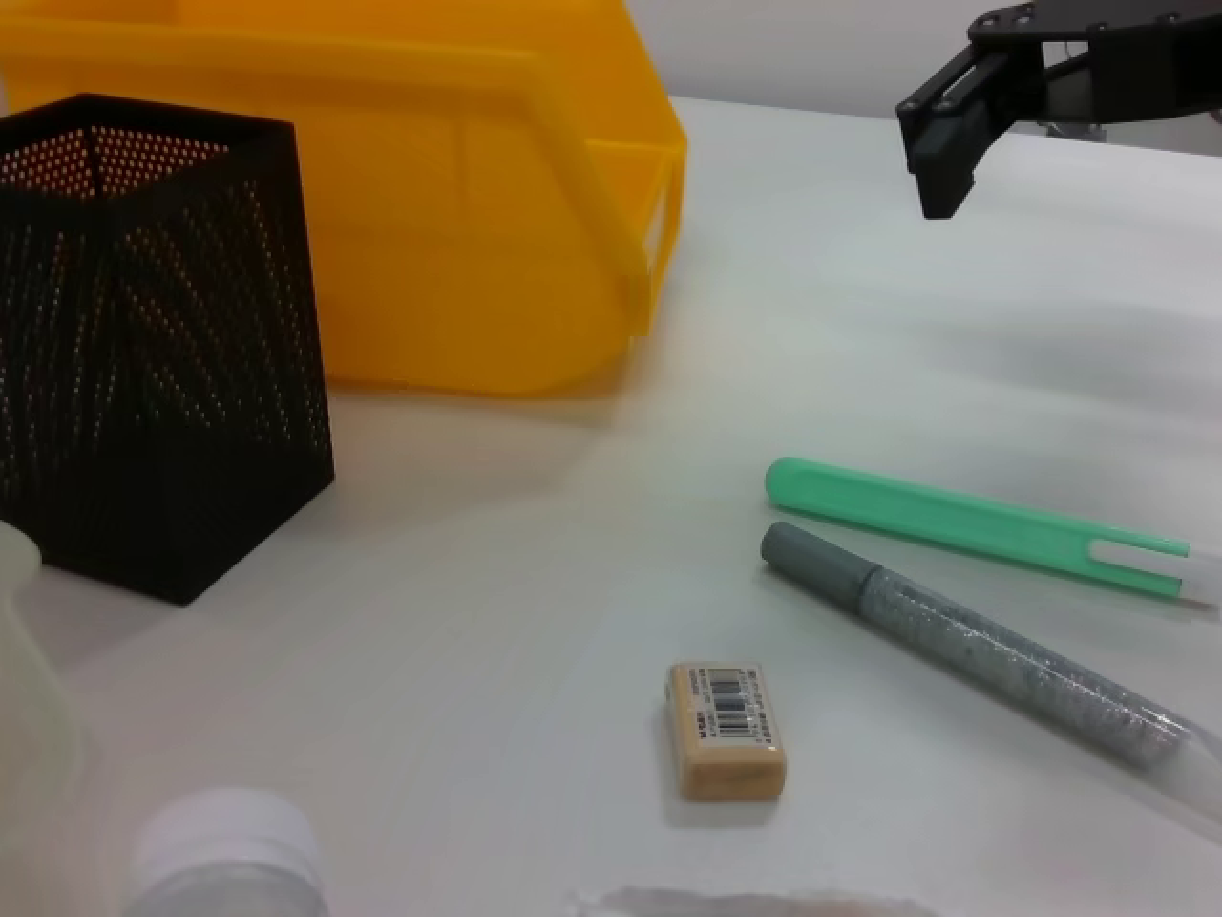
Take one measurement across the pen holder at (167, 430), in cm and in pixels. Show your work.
True size: about 13.5 cm
Opposite edges: (167, 107), (167, 598)
Size in pixels = 598 - 107 = 491 px
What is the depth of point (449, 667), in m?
0.293
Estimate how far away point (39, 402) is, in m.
0.290
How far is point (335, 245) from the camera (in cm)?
38.5
